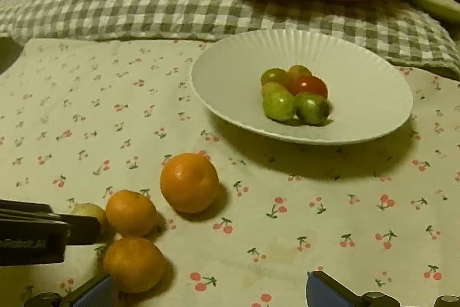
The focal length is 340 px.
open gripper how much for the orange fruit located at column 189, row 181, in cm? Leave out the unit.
4.1

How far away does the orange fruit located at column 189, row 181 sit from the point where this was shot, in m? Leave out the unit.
0.229

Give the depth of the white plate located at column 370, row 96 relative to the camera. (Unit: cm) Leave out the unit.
30.5

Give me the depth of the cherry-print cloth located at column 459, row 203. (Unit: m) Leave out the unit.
0.234

